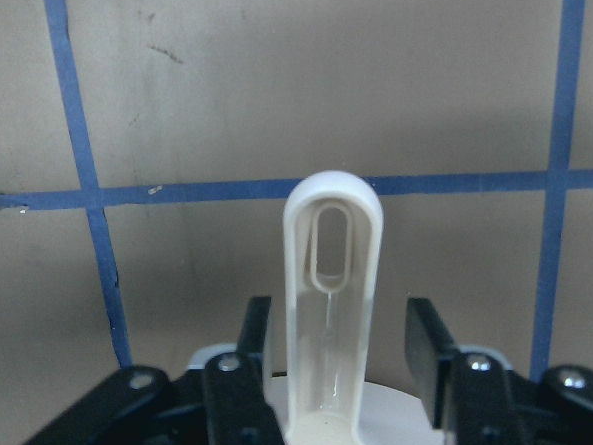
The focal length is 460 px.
- Need to know if the spot at (55, 384) is further from the camera than the spot at (453, 220). Write 1 for yes and 0 for no.
= 1
- From where this photo was taken, how far away is the spot at (423, 226), in centimeters? Number only.
= 23.5
- Of the spot at (50, 438) and the dustpan handle seen at (332, 267), which lies nearer to the camera?
= spot at (50, 438)
- Find the depth of the spot at (148, 314). (Unit: centimeters) Number only.
= 26.0
- Not the pixel distance, the real one: how far is the dustpan handle seen at (332, 267) from the spot at (453, 220), in centimeters? Number only.
= 6.6
- If you stretched a string from the spot at (50, 438) straight to the spot at (148, 314), how long would it be, in centimeters? Number only.
= 18.1
